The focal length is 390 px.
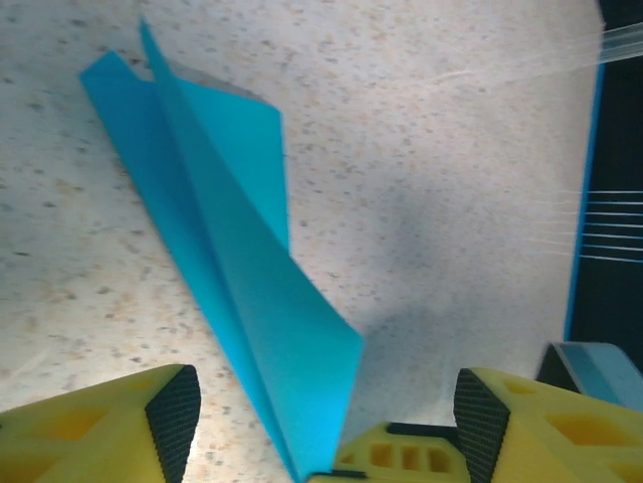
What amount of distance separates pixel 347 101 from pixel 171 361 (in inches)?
5.67

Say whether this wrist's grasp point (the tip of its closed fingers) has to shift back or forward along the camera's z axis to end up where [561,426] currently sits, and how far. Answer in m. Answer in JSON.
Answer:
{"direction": "back", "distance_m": 0.025}

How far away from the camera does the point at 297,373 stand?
12.2 centimetres

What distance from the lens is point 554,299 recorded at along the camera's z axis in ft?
1.747

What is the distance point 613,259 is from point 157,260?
72.0 centimetres

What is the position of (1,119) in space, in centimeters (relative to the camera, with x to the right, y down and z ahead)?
(-8.4, -3.2, 10.1)

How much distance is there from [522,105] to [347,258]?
29.2cm

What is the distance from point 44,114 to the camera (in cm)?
10.8

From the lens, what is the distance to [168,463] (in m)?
0.079

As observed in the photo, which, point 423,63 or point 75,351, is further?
point 423,63

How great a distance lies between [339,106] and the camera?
19.3 cm

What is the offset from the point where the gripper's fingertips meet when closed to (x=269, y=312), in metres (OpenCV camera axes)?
(-0.016, -0.014, 0.018)

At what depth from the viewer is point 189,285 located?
14.3 centimetres

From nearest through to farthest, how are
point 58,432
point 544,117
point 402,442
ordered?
point 58,432 → point 402,442 → point 544,117

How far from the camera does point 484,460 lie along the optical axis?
7.9 centimetres

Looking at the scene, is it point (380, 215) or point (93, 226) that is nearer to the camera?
point (93, 226)

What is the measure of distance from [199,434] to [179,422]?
0.077 m

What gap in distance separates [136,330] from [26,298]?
33 mm

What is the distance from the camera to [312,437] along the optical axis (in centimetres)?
14.0

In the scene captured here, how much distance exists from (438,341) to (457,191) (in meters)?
0.113

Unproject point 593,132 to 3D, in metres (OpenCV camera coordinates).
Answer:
(0.442, -0.176, 0.630)

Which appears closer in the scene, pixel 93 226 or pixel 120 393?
pixel 120 393

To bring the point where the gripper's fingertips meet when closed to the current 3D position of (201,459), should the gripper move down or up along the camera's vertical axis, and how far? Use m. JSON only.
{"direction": "down", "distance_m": 0.052}

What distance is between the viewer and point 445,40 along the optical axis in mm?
263

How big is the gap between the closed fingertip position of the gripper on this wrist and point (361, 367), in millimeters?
139

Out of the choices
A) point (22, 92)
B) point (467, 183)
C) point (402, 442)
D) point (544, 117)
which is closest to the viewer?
point (22, 92)

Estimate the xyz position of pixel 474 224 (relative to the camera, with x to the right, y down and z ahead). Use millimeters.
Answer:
(126, -13, 321)
